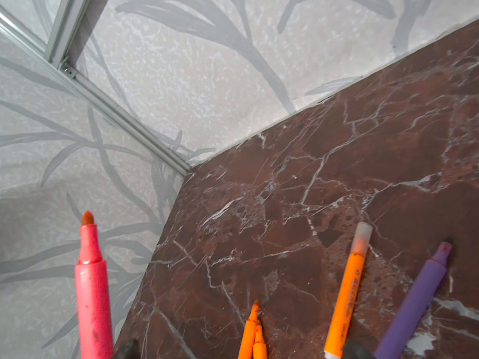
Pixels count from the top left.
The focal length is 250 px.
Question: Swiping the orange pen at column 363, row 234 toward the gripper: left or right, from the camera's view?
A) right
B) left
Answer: B

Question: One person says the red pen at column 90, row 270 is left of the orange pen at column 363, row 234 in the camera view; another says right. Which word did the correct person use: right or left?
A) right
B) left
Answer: B

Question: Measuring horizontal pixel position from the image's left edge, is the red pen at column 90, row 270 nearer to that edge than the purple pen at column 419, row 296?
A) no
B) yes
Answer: B

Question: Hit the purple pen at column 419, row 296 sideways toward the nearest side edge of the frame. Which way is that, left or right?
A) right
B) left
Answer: A

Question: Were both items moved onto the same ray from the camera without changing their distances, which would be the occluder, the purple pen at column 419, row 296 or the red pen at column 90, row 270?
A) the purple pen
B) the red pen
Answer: B

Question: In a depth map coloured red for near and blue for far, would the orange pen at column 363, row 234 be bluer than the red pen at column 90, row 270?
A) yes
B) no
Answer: A

